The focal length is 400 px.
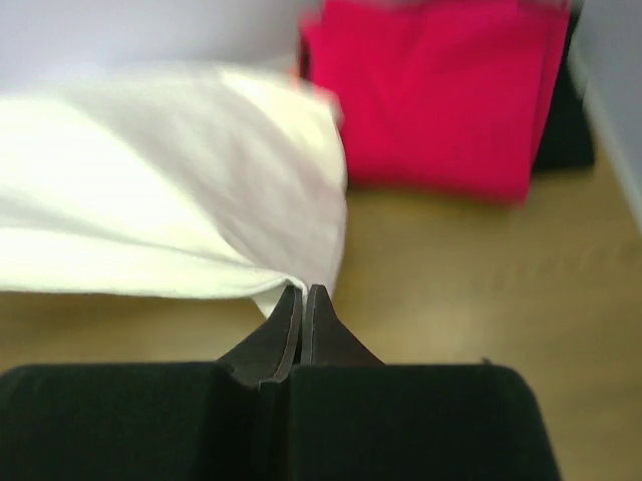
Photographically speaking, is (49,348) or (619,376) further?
(49,348)

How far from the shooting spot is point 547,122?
1.361ft

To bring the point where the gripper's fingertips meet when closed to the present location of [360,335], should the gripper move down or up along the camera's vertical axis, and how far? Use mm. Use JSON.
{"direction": "down", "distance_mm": 74}

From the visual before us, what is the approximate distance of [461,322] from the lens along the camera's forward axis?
0.386 m

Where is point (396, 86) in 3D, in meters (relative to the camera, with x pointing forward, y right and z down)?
(0.393, 0.073, -0.156)

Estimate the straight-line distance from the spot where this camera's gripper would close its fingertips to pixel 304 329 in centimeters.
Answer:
4.7

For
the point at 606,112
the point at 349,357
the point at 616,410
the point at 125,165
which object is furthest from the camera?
the point at 606,112

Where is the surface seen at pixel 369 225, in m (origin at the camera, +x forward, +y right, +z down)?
(0.433, 0.050, -0.018)

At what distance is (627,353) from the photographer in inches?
13.86

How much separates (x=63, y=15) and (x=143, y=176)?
28.3 cm

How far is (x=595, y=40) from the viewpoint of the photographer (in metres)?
0.449

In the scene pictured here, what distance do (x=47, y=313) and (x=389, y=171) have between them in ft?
1.451

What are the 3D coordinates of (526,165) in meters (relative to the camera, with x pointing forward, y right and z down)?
(0.362, 0.187, -0.071)

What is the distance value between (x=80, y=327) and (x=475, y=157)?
47.7 centimetres

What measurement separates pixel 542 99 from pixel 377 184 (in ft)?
0.592

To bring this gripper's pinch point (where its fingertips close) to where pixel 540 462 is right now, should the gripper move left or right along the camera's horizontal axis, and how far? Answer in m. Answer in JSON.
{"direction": "right", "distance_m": 0.022}

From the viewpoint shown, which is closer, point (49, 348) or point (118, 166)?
point (118, 166)

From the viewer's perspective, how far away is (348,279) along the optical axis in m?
0.420

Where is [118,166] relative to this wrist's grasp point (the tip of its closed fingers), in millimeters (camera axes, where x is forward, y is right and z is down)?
(138, -144, -75)

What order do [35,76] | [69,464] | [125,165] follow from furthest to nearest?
[35,76] > [125,165] > [69,464]

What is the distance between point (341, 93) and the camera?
401 mm

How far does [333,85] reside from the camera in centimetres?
40.2

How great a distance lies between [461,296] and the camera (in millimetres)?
393

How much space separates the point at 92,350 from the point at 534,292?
484 mm

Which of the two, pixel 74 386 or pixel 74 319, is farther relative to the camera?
pixel 74 319

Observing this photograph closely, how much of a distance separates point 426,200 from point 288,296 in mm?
327

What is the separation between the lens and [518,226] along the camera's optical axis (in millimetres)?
402
